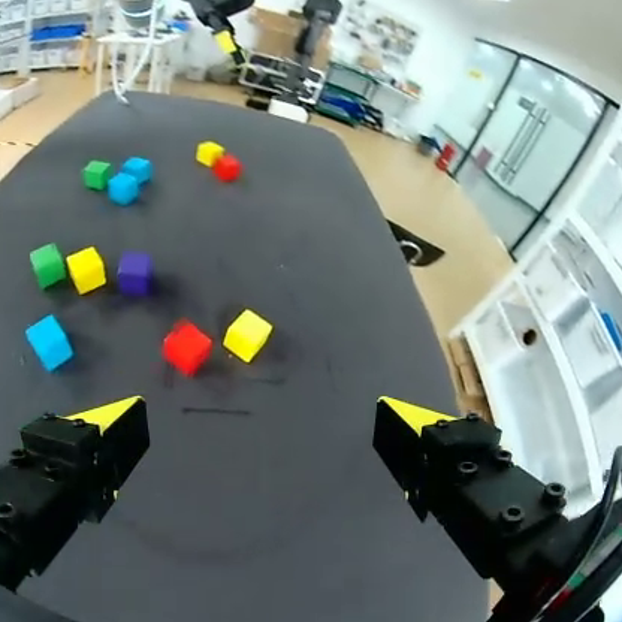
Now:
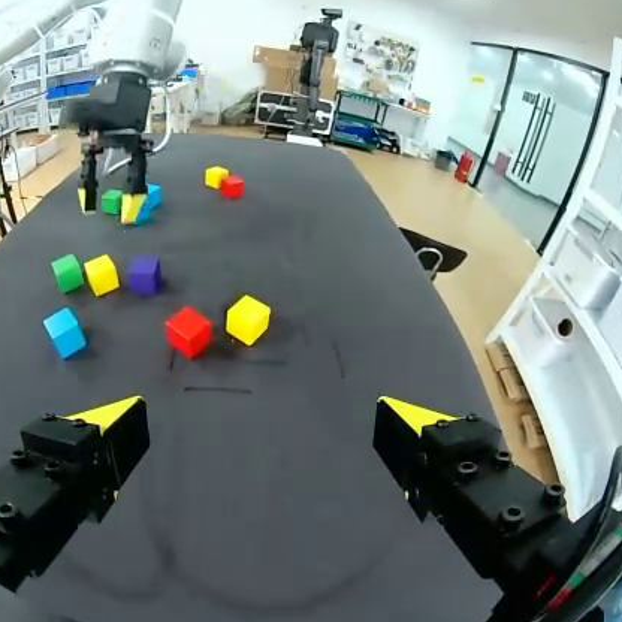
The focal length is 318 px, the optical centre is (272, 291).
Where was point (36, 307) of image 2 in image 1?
[15, 305]
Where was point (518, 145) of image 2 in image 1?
[504, 146]
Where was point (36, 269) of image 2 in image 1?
[13, 254]
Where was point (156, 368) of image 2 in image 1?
[151, 384]
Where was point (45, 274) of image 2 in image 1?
[23, 264]
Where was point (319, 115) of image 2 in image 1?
[307, 84]
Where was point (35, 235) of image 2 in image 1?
[10, 208]
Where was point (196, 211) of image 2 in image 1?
[187, 193]
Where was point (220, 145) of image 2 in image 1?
[212, 114]
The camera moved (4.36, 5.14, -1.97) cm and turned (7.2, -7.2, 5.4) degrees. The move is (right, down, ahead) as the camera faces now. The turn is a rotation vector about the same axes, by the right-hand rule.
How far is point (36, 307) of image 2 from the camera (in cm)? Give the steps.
In image 1: (15, 305)
Lens distortion: too large to triangulate
Estimated depth ≈ 29.1 cm
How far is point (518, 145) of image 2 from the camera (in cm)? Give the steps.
In image 1: (504, 146)
Lens distortion: too large to triangulate
Estimated depth ≈ 283.6 cm
